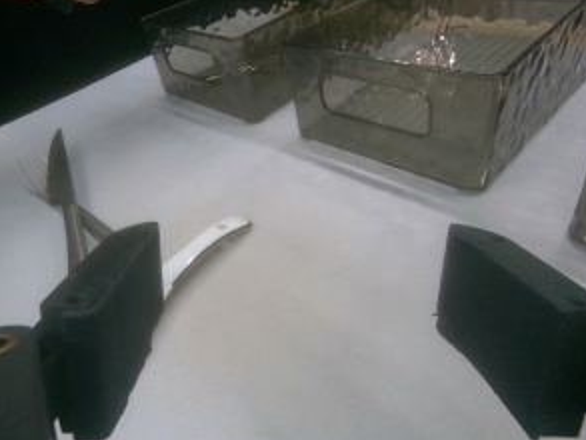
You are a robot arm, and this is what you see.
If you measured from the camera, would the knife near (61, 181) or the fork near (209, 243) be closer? fork
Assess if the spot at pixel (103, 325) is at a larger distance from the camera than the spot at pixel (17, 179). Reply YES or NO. NO
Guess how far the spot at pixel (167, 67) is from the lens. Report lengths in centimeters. 42.8
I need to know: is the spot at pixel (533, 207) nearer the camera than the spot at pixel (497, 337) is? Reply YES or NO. NO
